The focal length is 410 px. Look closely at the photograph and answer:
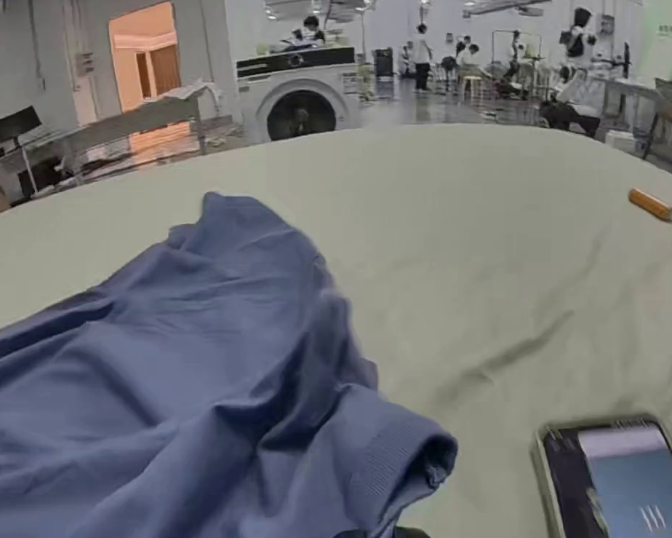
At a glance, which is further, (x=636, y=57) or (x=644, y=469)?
(x=636, y=57)

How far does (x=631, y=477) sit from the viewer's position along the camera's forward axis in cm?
13.5

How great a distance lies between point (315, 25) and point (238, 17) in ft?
4.285

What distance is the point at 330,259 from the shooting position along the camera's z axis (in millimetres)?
371

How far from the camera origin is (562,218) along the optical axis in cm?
41.3

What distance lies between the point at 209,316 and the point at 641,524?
23.2cm

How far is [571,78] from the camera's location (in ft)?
13.180

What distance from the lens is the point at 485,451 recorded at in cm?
17.4

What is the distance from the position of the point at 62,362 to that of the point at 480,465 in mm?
232

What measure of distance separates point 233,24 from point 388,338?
7.358 meters

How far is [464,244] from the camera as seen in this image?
0.369 metres

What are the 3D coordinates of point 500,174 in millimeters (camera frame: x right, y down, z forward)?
(237, -148, 576)

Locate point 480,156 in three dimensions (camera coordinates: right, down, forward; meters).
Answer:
(0.243, -0.203, 0.683)

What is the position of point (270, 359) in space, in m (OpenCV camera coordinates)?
(-0.029, 0.038, 0.176)

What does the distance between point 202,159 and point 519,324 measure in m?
0.865

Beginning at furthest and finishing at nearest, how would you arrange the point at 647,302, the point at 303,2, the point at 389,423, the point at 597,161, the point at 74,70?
the point at 303,2 > the point at 74,70 > the point at 597,161 > the point at 647,302 > the point at 389,423

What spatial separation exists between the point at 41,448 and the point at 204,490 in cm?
9.5

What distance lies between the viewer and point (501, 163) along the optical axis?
2.089 ft

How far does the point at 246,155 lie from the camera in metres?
0.885

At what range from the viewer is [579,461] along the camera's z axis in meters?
0.149

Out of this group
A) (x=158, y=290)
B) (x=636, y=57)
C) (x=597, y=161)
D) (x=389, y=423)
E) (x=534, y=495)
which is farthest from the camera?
(x=636, y=57)

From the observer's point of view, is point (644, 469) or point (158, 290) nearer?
point (644, 469)

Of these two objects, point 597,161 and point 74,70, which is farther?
point 74,70
